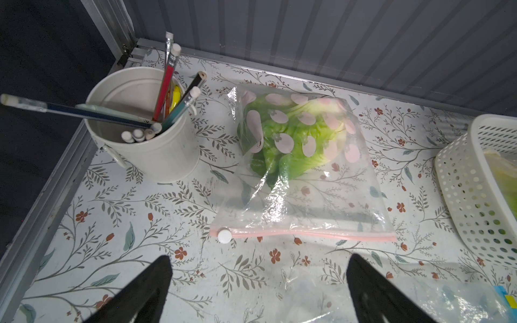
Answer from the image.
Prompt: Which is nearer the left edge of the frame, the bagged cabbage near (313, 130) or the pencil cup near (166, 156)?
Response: the pencil cup

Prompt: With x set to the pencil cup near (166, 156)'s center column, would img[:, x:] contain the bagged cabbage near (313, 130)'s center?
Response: yes

